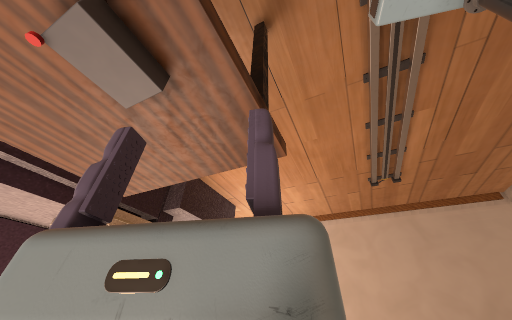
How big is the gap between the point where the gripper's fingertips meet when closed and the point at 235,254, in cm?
8.0

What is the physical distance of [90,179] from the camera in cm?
9.8

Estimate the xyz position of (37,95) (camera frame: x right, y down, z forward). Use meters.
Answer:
(-0.431, -0.127, 0.389)

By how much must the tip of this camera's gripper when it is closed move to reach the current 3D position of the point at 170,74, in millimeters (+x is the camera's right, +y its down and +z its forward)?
(-146, -126, 229)

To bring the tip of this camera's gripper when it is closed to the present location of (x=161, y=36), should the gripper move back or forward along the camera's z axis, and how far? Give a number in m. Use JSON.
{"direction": "forward", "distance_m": 0.180}

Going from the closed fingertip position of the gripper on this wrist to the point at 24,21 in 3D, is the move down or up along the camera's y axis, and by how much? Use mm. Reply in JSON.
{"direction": "up", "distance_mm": 177}

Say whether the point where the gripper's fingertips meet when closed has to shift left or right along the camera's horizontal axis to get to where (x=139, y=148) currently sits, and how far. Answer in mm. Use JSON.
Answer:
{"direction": "left", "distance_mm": 71}

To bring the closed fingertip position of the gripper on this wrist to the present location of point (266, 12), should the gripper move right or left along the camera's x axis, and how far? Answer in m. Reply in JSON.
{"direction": "right", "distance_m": 0.052}

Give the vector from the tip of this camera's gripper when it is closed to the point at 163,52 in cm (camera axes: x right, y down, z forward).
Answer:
(-14.5, -14.8, 19.9)

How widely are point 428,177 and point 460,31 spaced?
1519mm

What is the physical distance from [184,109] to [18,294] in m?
0.386

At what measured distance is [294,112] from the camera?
4.550 ft

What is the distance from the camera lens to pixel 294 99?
51.19 inches

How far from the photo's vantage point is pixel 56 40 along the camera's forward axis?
0.862ft

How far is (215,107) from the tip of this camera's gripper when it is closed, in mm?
306

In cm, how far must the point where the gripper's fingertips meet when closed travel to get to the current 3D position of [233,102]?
29.0

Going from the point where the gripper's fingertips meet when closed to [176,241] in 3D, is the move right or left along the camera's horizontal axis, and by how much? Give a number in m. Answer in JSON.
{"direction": "left", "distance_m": 0.020}

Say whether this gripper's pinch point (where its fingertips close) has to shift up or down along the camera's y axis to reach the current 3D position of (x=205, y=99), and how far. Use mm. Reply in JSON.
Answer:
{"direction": "up", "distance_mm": 95}

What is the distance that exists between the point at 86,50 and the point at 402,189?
2.745 meters

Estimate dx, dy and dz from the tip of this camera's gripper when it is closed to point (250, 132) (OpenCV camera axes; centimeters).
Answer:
(0.0, 0.9, -1.7)
